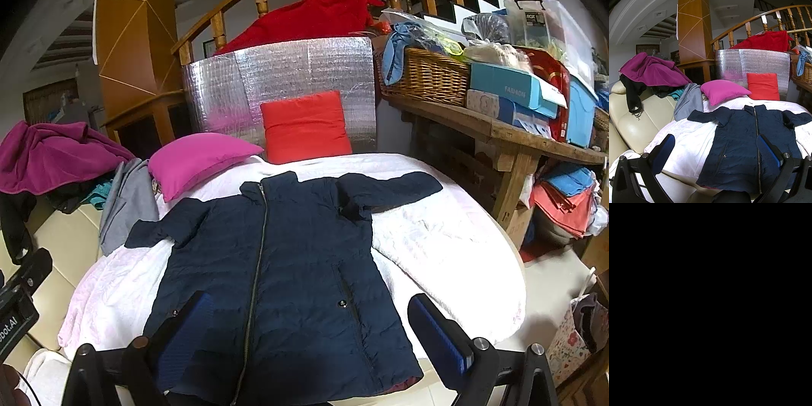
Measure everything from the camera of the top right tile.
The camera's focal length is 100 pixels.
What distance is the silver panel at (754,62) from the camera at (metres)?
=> Around 1.051 metres.
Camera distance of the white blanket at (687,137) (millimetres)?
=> Around 518 millimetres.
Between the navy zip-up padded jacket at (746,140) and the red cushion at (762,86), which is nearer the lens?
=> Closer: the navy zip-up padded jacket
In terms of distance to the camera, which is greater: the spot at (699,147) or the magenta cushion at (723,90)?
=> The more distant is the magenta cushion at (723,90).
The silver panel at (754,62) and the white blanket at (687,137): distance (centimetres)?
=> Estimated: 112.3 centimetres.
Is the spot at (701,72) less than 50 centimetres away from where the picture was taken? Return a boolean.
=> false
